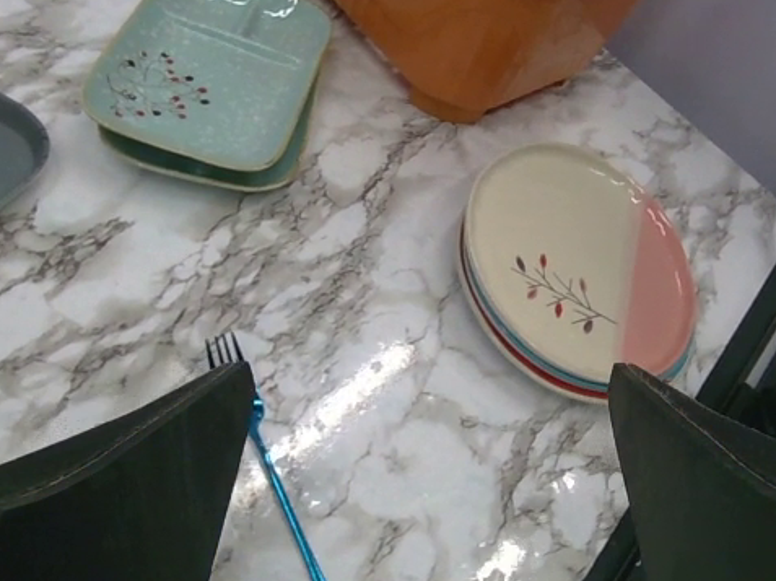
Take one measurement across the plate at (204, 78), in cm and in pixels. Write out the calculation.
Actual size ≈ 13.9 cm
Edge pixels: (118, 31), (304, 101)
Size in the image = sqrt((304 - 118)^2 + (101 - 31)^2) = 199 px
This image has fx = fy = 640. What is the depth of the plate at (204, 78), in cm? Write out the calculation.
Distance from the camera = focal length * actual size / size in the image = 640 * 13.9 / 199 = 44.7 cm
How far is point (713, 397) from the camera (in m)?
0.539
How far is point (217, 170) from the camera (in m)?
0.430
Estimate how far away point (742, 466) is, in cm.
8.6
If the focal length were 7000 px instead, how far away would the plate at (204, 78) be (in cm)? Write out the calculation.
Distance from the camera = focal length * actual size / size in the image = 7000 * 13.9 / 199 = 488.9 cm
